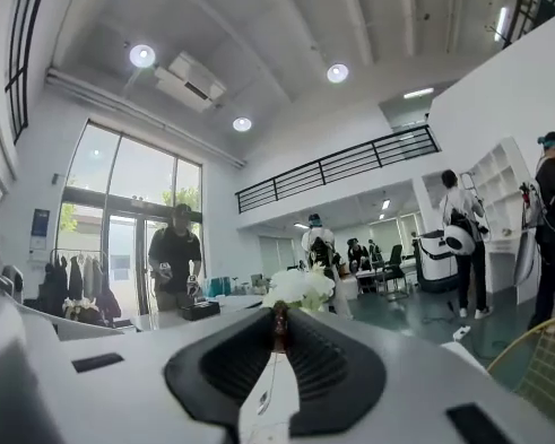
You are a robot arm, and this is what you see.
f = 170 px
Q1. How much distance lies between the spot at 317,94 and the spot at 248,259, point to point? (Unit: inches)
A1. 229.8 inches.

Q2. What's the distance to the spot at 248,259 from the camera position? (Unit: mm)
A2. 5694 millimeters.

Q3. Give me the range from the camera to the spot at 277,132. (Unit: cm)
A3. 529.0 centimeters.

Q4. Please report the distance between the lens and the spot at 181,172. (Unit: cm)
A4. 451.9 centimeters.

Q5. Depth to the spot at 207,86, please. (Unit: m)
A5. 3.107 meters.

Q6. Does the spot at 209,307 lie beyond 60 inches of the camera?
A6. No.

